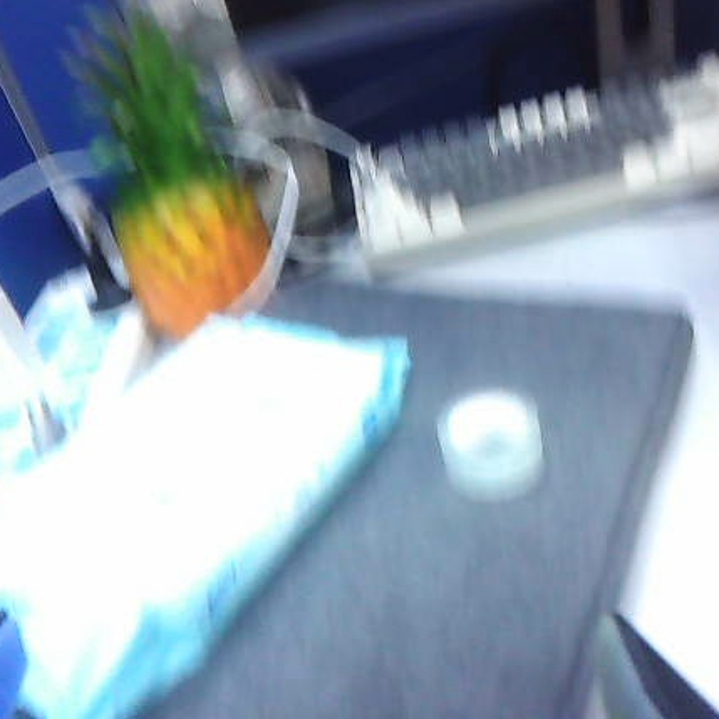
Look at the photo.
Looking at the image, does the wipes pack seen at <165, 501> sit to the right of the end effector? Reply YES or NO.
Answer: NO
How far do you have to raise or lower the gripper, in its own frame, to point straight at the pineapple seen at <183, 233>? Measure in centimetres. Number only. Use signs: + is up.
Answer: -11.1
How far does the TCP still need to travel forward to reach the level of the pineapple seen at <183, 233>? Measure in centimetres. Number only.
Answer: 39.1
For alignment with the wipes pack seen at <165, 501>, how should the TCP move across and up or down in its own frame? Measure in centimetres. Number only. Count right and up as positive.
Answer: [-8.1, -13.9]
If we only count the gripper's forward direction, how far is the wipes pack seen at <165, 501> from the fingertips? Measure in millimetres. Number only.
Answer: 172
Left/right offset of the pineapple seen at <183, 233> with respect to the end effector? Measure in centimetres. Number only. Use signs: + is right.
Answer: -12.1
